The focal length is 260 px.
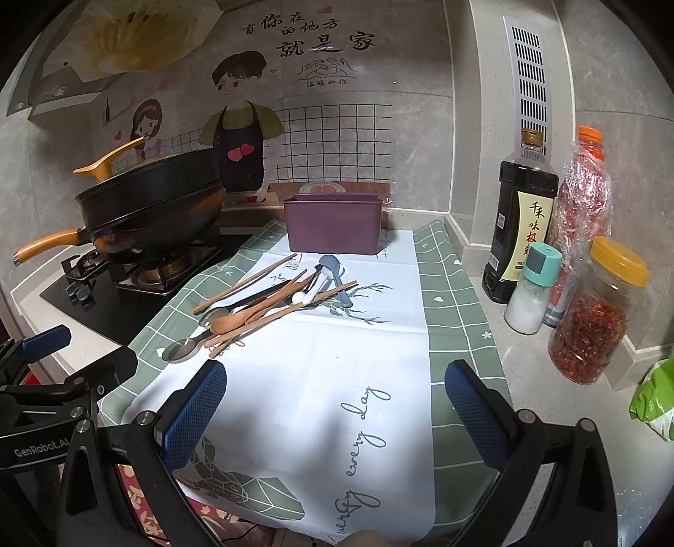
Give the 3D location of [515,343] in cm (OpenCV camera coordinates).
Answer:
(23.2, 7.5, 27.1)

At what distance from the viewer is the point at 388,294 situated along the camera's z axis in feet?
1.24

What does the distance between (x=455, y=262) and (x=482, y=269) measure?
5.2 centimetres

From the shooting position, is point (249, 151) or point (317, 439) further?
point (249, 151)

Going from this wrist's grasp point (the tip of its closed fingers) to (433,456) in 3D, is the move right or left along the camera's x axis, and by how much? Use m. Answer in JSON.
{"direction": "right", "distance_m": 0.075}

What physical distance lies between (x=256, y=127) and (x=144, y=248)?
0.41 m

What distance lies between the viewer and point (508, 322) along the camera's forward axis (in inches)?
11.76

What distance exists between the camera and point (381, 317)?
326 millimetres

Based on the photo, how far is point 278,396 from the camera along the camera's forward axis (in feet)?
0.75

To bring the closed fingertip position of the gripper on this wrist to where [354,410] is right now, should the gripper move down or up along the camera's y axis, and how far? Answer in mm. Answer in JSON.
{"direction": "down", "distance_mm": 76}

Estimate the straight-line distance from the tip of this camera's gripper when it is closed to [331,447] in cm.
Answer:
10.8

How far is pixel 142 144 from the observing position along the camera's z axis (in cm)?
60.4

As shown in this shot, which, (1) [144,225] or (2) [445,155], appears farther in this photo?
(2) [445,155]

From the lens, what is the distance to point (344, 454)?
0.572 ft

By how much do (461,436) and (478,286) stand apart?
286 millimetres

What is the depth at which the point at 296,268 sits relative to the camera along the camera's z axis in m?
0.45

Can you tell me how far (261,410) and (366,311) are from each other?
0.618ft

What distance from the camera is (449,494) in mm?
127

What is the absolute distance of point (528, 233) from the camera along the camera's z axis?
0.28 m

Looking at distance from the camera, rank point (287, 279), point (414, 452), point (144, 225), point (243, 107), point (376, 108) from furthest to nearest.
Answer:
1. point (243, 107)
2. point (376, 108)
3. point (287, 279)
4. point (144, 225)
5. point (414, 452)

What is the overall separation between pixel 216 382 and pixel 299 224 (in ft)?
1.37

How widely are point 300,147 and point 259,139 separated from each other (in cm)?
11.5

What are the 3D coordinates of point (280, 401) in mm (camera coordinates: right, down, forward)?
(-52, 109, 222)

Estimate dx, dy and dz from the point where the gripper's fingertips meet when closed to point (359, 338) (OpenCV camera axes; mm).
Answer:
(25, 24, 165)

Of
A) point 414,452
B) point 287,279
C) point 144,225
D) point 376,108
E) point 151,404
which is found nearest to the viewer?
point 414,452

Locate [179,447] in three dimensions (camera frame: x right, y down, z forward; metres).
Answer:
(-0.051, 0.053, 0.061)

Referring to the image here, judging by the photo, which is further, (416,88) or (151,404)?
(416,88)
